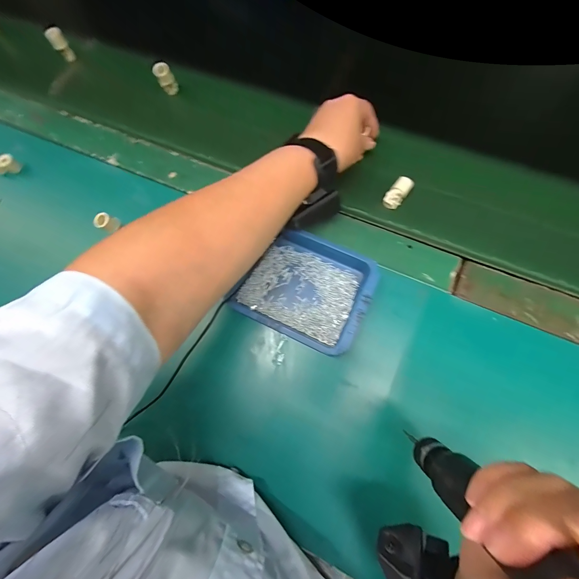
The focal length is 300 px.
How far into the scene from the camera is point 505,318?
13.53 inches

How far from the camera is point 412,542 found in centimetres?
19.9

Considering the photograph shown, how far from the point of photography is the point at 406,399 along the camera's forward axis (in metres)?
0.346

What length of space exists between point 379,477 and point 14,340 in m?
0.344

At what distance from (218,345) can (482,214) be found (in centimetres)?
39.5

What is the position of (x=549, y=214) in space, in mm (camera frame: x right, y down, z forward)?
(340, -99, 393)

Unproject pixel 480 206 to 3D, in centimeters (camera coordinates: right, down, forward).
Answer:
(26.6, -11.5, 41.8)

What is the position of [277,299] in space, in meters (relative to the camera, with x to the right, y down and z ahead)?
(-0.015, 0.013, 0.360)

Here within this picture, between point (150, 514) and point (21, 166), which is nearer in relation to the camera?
point (150, 514)

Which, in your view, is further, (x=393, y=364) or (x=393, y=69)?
(x=393, y=69)

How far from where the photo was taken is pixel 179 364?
0.331 meters

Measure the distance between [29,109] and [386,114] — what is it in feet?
1.892

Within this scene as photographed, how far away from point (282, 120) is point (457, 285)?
1.392 ft

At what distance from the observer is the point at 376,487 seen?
32.3 centimetres

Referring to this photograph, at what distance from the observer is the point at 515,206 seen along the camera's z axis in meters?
0.408

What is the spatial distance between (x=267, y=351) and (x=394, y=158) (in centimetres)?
31.4

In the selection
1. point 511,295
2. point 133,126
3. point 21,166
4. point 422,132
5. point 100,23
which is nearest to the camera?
point 511,295

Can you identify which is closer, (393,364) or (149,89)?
(393,364)

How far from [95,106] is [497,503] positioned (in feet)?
2.332

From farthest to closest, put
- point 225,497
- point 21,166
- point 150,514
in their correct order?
point 21,166 → point 225,497 → point 150,514

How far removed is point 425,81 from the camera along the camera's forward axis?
1.609 feet

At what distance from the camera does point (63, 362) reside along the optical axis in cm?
15.5

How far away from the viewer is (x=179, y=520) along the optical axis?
19.7 cm
